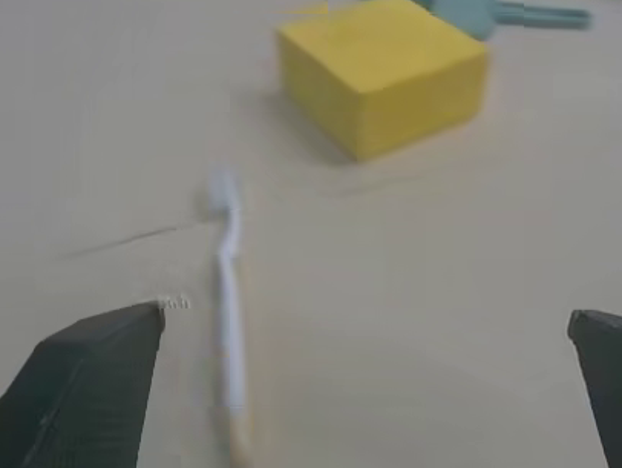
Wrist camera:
**Question:** Check which of the surface at (x=11, y=430) and the surface at (x=232, y=195) is farther from the camera. Answer in a sentence.
**Answer:** Comparing the surface at (x=11, y=430) with the surface at (x=232, y=195), the object at greater depth is the surface at (x=232, y=195).

**Question:** Camera-to-surface at (x=276, y=433) range? Answer in a sentence.
**Answer:** From where the picture was taken, the surface at (x=276, y=433) is about 8.8 in away.

**Question:** I need to know which is nearer the camera, the surface at (x=141, y=344) or the surface at (x=382, y=42). Answer in a sentence.
**Answer:** Depth-wise, of the surface at (x=141, y=344) and the surface at (x=382, y=42), the nearer is the surface at (x=141, y=344).

**Question:** How far off is the surface at (x=141, y=344) from the surface at (x=382, y=42)? Answer in a sentence.
**Answer:** The 3D distance between the surface at (x=382, y=42) and the surface at (x=141, y=344) comes to 12.0 in.

**Question:** What's the as-the-crow-flies distance from the surface at (x=11, y=430) to the surface at (x=232, y=195)? Answer in a sentence.
**Answer:** distance from the surface at (x=11, y=430) to the surface at (x=232, y=195) is roughly 11.0 in

**Question:** How far away from the viewer does the surface at (x=109, y=438) sit? Tell me briefly.
**Answer:** The depth at the surface at (x=109, y=438) is 3.0 in.

**Question:** Distance of the surface at (x=2, y=421) from the lens? Answer in a sentence.
**Answer:** In this image, the depth of the surface at (x=2, y=421) is roughly 2.5 in.

